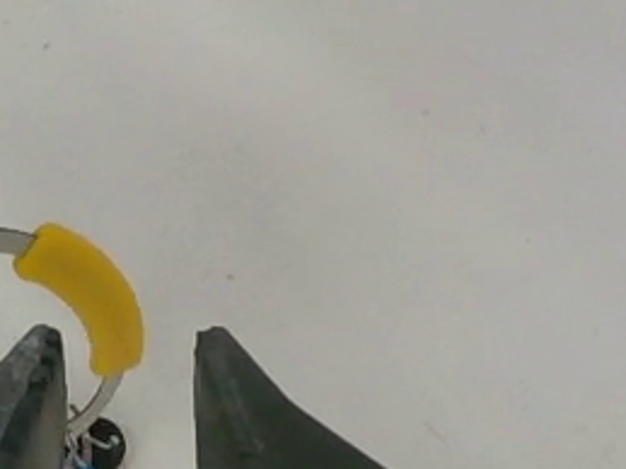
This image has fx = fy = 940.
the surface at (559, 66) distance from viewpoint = 52 cm.
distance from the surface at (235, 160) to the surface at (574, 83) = 18 cm.
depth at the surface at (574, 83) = 51 cm.
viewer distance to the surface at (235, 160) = 46 cm.
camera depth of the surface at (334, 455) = 10 cm.
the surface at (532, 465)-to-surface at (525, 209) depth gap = 9 cm.
